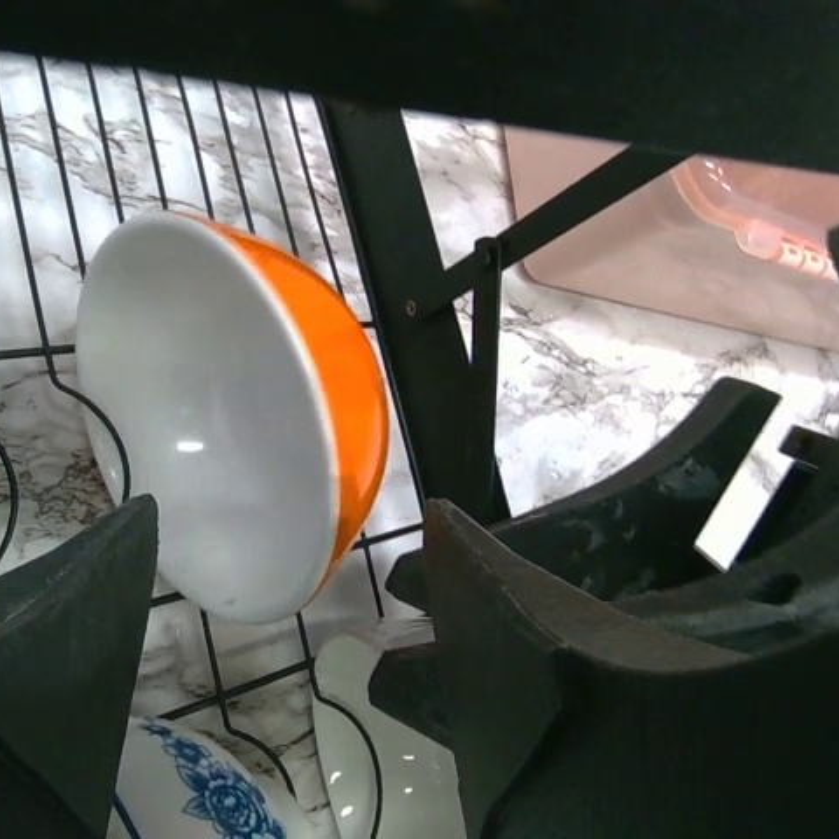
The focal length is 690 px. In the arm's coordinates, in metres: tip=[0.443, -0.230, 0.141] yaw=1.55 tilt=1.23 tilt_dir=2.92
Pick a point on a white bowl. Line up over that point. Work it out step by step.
White bowl: pixel (352, 651)
Spot straight below the gripper: (137, 567)
Gap right in the picture ≈ 0.064 m
Gap up in the picture ≈ -0.029 m
Picture right, in the arm's axes = (cos(yaw), sin(yaw)) = (cos(1.55), sin(1.55)) = (0.021, 1.000)
Picture up, in the arm's axes = (-sin(yaw), cos(yaw)) = (-1.000, 0.021)
Move = gap right * picture right + gap up * picture up = 0.064 * (0.021, 1.000) + (-0.029) * (-1.000, 0.021) = (0.030, 0.063) m
New position = tip + move = (0.443, -0.230) + (0.030, 0.063) = (0.473, -0.167) m
Distance to move = sqrt(0.030^2 + 0.063^2) = 0.070 m
Already lined up (within 0.02 m)? 0.070 >= 0.02, so no
